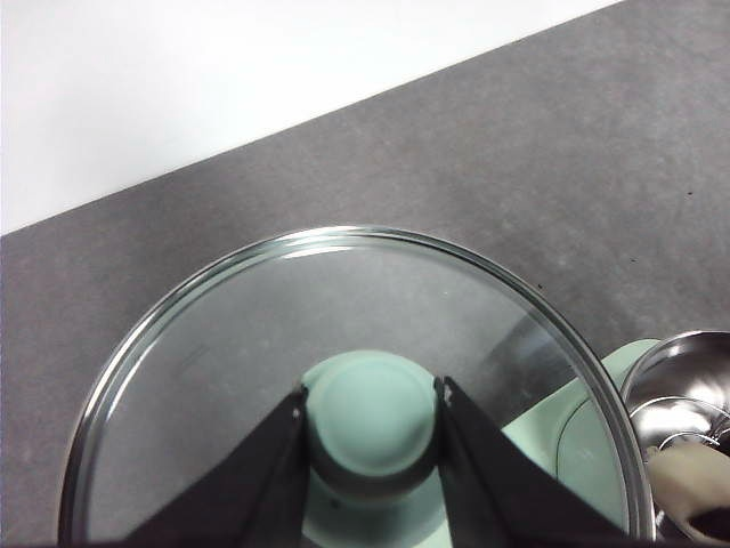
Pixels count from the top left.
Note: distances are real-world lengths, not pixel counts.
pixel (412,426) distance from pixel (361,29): 48.9 cm
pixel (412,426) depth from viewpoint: 10.5 cm
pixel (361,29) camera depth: 51.1 cm
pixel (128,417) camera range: 15.3 cm
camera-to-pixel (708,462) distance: 30.3 cm
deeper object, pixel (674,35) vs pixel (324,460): Pixel (674,35)
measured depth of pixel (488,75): 63.2 cm
